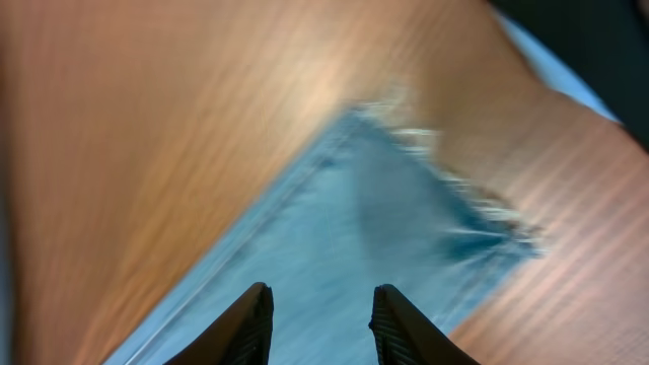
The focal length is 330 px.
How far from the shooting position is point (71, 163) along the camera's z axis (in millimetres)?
216

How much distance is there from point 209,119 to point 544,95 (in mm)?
173

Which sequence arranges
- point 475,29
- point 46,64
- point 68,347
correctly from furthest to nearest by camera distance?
point 68,347
point 46,64
point 475,29

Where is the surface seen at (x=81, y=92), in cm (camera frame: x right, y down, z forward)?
(-14.6, -5.4, 19.8)

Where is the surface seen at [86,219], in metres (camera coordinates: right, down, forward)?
(-0.164, 0.027, 0.228)

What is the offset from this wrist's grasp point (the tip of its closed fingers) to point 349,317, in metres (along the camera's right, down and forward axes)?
(0.018, 0.053, 0.117)

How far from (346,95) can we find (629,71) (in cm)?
11.9

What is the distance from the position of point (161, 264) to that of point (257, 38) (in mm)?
163

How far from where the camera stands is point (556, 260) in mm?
176

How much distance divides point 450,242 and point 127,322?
0.802ft

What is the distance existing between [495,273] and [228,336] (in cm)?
17.0

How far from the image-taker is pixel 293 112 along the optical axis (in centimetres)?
17.8

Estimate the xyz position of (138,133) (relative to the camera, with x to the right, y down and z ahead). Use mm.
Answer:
(-112, -29, 199)

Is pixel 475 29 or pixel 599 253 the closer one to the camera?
pixel 475 29

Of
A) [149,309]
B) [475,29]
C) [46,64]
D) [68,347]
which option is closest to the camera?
[475,29]

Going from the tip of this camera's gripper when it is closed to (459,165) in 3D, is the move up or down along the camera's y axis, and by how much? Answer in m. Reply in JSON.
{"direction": "up", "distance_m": 0.043}

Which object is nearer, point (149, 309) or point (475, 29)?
point (475, 29)

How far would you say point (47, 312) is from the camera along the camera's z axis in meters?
0.265

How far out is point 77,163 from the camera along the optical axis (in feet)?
0.704

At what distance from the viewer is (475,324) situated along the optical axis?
19.8 cm

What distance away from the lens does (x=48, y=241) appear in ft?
0.790

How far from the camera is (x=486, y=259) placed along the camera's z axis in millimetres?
184

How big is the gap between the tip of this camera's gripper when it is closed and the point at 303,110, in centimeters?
11.0

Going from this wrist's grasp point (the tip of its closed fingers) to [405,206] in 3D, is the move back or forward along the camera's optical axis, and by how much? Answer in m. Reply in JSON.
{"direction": "forward", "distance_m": 0.088}

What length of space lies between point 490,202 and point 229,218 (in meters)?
0.151

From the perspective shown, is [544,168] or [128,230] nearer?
[544,168]

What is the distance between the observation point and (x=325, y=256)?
7.94 inches
